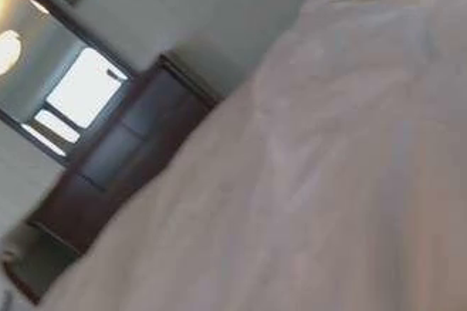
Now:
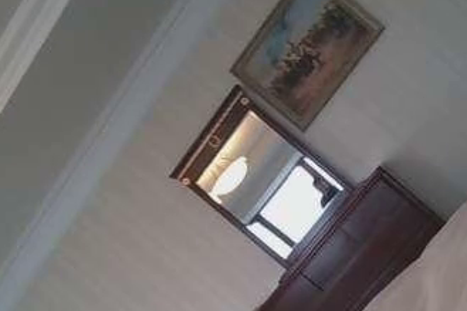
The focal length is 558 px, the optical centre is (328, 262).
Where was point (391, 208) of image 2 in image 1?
[175, 101]
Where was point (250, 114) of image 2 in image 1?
out of view
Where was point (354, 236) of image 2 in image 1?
[137, 132]
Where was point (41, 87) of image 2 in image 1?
out of view
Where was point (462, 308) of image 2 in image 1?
[169, 223]
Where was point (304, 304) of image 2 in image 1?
[83, 206]
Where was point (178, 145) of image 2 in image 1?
out of view
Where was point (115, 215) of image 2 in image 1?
out of view
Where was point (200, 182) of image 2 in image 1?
out of view
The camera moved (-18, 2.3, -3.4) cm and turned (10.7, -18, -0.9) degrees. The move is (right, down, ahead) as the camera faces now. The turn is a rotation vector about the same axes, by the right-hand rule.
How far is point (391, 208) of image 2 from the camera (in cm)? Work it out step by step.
Match in image 1: (175, 101)
Lens distortion: small
Corrected for the turn = (175, 101) rotated by (-10.7, 18, 0.9) degrees = (358, 213)
Parallax in x = 358 - 391 = -33 px
Pixels from centre = 358 - 328 = 30 px
Depth = (focal length × move right - pixels from centre × move ahead) / parallax = (558 × (-18) - 30 × (-3.4)) / (-33) = (-10044 - (-102)) / (-33) = -9942 / (-33) = 301.3 cm
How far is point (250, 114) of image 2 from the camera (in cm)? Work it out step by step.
Match in image 1: out of view, so can't triangulate
Estimated depth ≈ 344.9 cm
